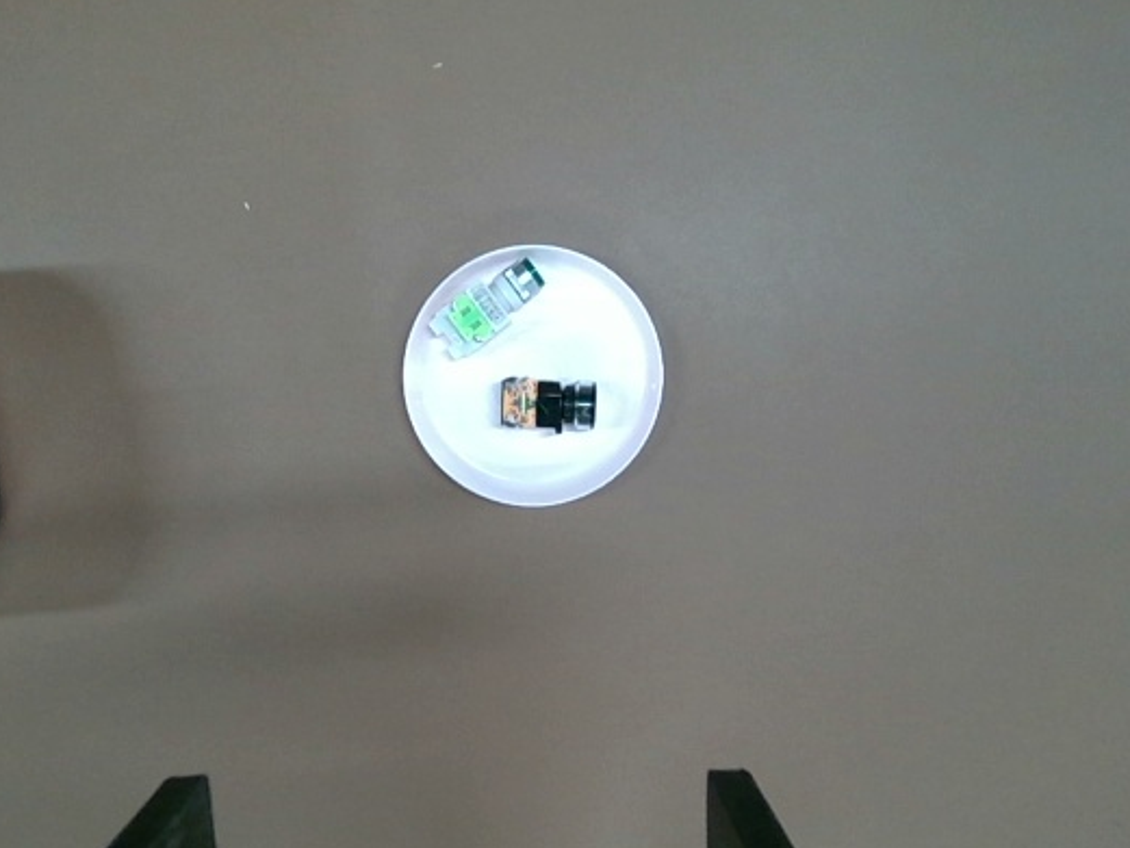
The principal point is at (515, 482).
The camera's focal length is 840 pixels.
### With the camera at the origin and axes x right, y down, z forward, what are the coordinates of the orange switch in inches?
1.1, -2.1, 23.6

